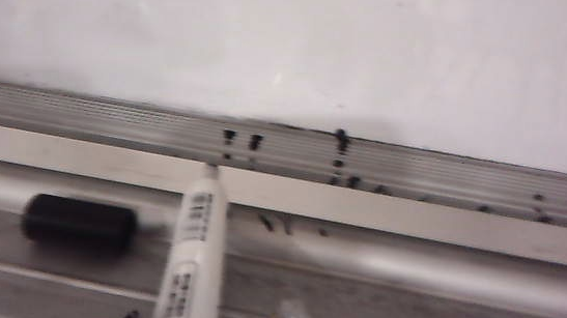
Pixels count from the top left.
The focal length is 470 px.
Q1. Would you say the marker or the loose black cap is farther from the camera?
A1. the loose black cap

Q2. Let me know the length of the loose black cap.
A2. about 3.6cm

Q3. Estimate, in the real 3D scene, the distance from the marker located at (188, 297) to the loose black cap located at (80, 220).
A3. about 6.6cm

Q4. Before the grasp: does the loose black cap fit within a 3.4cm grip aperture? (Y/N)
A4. Y

